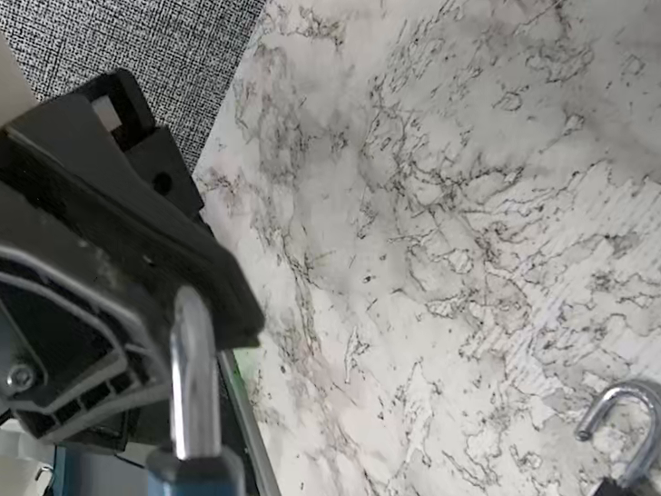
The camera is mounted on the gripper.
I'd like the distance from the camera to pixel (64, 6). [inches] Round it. 23 inches
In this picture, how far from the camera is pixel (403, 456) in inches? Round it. 12 inches
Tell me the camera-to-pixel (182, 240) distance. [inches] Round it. 4 inches
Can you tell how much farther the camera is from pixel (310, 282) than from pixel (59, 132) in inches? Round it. 11 inches
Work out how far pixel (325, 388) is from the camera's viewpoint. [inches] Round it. 15 inches
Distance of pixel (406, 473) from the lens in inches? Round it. 12 inches
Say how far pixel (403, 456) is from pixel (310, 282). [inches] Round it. 5 inches
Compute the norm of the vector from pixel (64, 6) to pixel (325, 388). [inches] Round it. 18 inches
